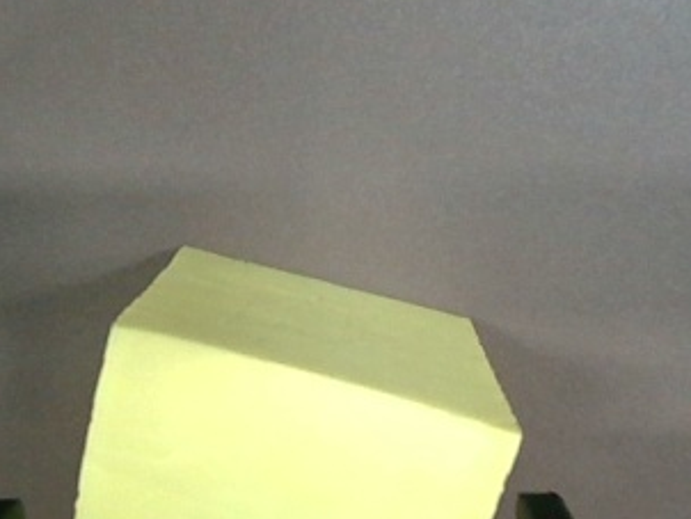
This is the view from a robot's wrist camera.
The distance between the camera and the pale yellow block at x=282, y=501 comes out to 0.13 metres.
The distance between the camera and the spot at pixel x=175, y=44 comes out to 0.18 metres.
The distance between the camera and the spot at pixel x=653, y=40 comes out to 0.18 metres.
